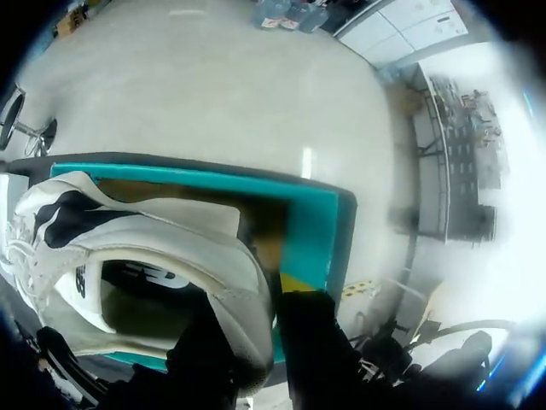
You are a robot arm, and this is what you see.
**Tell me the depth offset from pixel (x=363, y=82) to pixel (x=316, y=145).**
around -0.27 metres

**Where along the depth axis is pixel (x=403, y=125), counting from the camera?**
around 1.91 metres

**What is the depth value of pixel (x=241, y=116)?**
around 1.12 metres

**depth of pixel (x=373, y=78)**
around 1.69 metres

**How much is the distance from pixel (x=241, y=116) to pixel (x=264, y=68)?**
around 0.53 metres

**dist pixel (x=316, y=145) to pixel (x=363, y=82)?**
around 1.35 metres

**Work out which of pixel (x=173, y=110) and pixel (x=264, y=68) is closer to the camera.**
pixel (x=173, y=110)

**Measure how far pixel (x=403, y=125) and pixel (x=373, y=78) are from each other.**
around 0.83 metres

